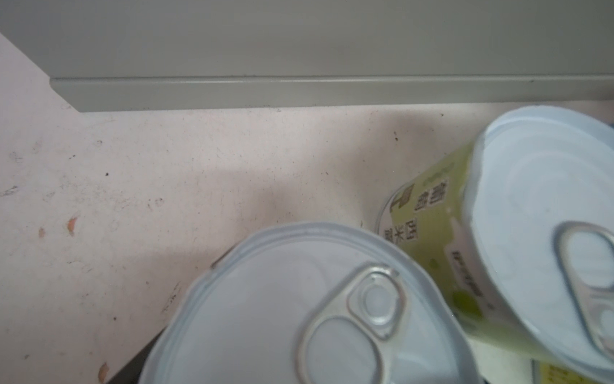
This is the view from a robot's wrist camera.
depth of the spot at (255, 30)
A rough figure will do.
Answer: Approximately 99 millimeters.
Nearer to camera: the spot at (390, 134), or the green-labelled can seen at (433, 241)?
Answer: The green-labelled can seen at (433, 241).
Please tell me the depth of the spot at (117, 339) as seen from the camera. A rough figure will do.
Answer: Approximately 99 millimeters.
Which one is farther, camera-wise: the spot at (91, 310) or the spot at (486, 290)?
Answer: The spot at (91, 310).
